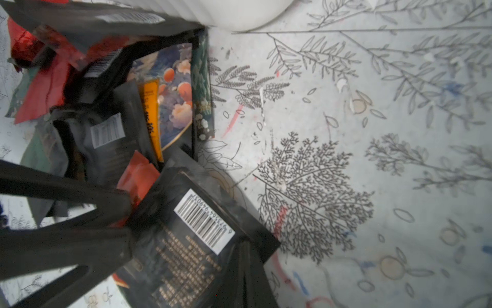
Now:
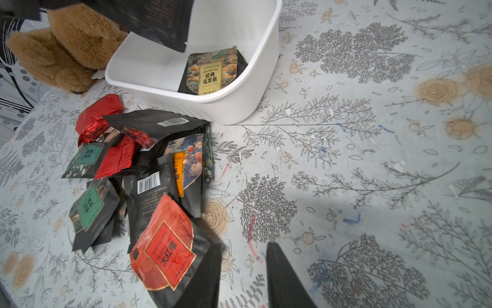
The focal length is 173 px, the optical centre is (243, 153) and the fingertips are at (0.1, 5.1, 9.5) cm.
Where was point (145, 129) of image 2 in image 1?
[66, 26]
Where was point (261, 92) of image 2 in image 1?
out of view
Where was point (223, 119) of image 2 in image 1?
[232, 19]
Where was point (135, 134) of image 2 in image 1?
[57, 40]
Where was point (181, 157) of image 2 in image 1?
[153, 92]
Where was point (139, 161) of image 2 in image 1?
[81, 96]
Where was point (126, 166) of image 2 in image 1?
[56, 103]
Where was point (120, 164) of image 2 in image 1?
[49, 98]
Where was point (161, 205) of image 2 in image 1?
[131, 169]
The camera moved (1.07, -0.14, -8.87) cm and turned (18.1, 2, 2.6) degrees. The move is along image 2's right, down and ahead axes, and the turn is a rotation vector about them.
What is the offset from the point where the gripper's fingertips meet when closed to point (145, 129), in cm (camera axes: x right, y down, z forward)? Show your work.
In image 1: (66, 26)
Lens distortion: small
Corrected for the turn = (66, 26) rotated by (-18.1, -2, -2.6) degrees = (78, 100)
Shift in x = 78 - 145 = -67 px
Pixels from centre = 78 - 243 = -165 px
Depth = (focal length * move right - pixels from centre * move ahead) / shift = (173 * 1.07 - (-165) * (-8.87)) / (-67) = (185.11 - 1463.55) / (-67) = -1278.44 / (-67) = 19.1 cm
Right of the camera: about -10.9 cm
Down from the camera: about -2.5 cm
Offset = (right, down, depth) - fingertips = (-10.9, -2.5, 19.1) - (0.1, 5.1, 9.5) = (-11.0, -7.6, 9.6) cm
Between the fingers? no
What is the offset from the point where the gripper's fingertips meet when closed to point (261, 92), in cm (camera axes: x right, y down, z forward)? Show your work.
In image 1: out of view, so can't triangulate
Depth: about 20.4 cm
Right of the camera: about 2.1 cm
Down from the camera: about -6.8 cm
Offset = (right, down, depth) - fingertips = (2.1, -6.8, 20.4) - (0.1, 5.1, 9.5) = (2.0, -11.9, 10.9) cm
Between the fingers? no
